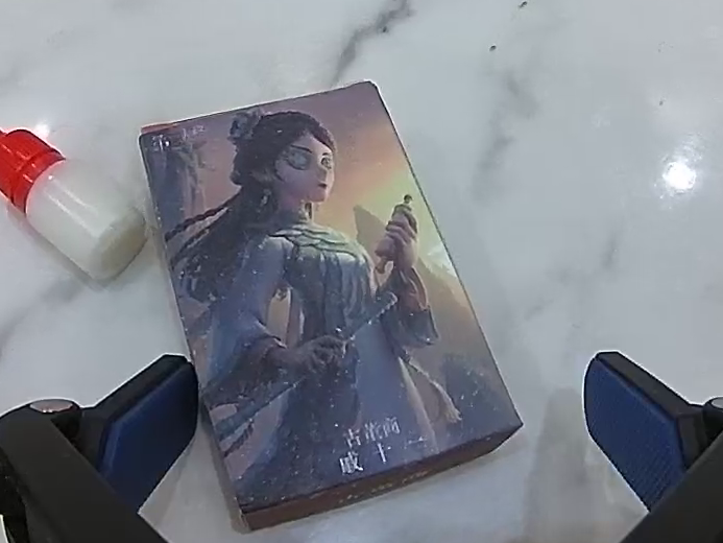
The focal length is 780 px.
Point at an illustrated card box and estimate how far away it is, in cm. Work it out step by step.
Pixel: (348, 373)
Edges: (187, 339), (443, 244)
Size in pixels = √((443 - 187)² + (339 - 244)²) = 273 px
True size ≈ 5.6 cm
Depth = focal length · true size / size in pixels = 780 · 5.6 / 273 = 16.0 cm
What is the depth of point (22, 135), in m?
0.176
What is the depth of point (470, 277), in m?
0.189
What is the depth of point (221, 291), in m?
0.152
